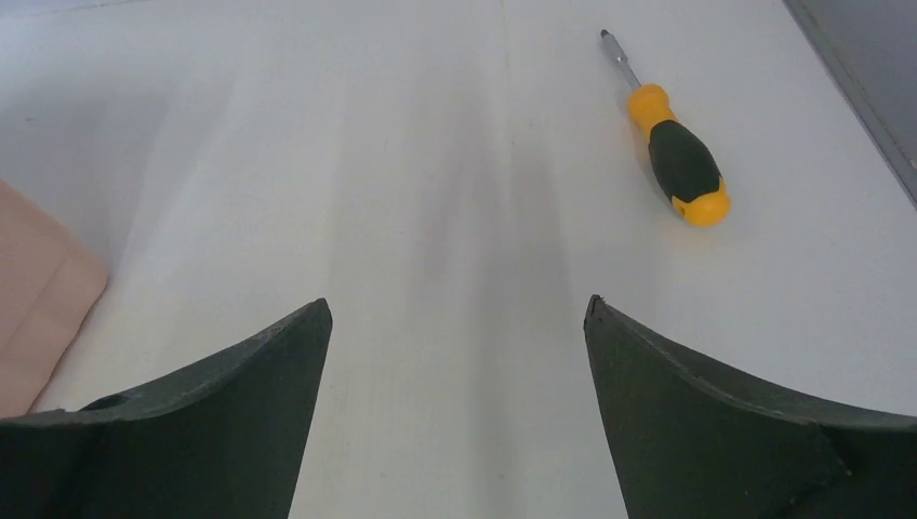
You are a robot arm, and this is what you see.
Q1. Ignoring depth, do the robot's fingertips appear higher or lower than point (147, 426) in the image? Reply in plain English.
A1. The robot's fingertips are higher in the image.

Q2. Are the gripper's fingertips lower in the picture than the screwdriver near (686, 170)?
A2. Yes.

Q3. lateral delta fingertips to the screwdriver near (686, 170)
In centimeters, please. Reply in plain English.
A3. Compared with the fingertips, the screwdriver near (686, 170) sits off to the side by 12.5 centimetres right.

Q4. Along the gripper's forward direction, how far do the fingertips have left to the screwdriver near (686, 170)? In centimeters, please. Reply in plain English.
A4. Along the tool axis, the screwdriver near (686, 170) sits beyond the tool tip by 11.8 centimetres.

